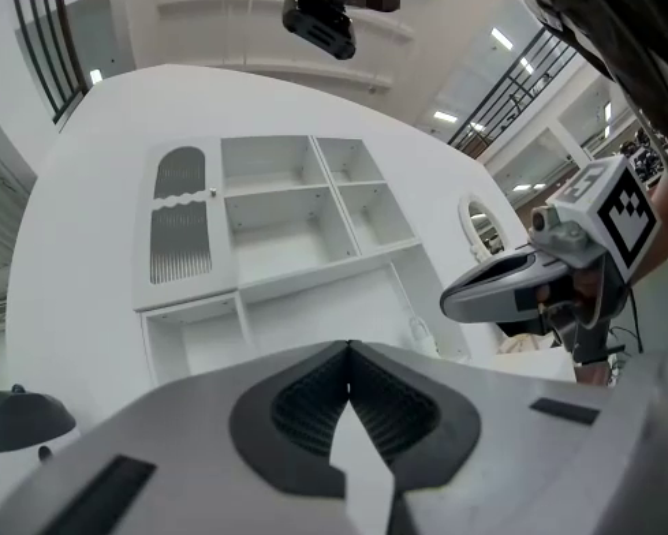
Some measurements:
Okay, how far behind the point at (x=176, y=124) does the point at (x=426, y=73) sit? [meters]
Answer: roughly 2.34 m
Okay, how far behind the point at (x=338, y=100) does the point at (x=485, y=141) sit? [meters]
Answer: roughly 1.61 m
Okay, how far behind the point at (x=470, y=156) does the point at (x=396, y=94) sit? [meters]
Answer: roughly 0.64 m
